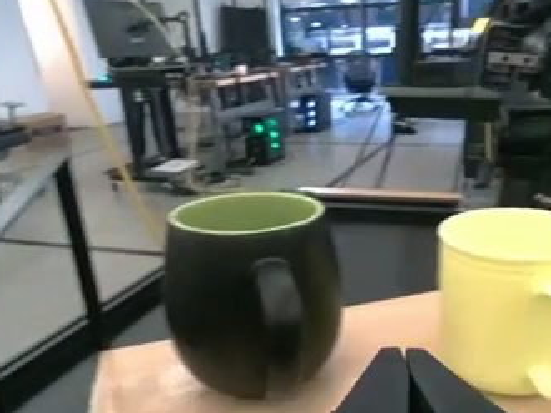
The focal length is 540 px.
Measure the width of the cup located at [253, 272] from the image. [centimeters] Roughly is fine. 10
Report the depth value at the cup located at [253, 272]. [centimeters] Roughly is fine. 27
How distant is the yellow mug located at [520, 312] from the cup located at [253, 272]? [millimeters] 138
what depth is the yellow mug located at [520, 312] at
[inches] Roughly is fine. 11
